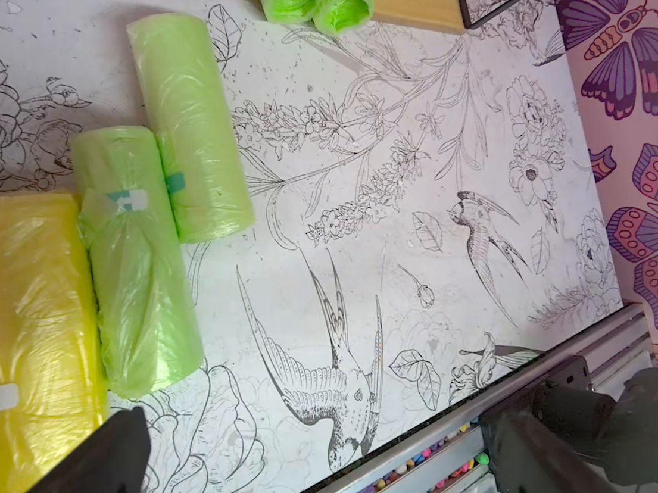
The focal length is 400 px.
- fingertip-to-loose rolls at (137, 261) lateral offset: Left: 0.099 m.
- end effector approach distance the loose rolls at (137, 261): 0.113 m.
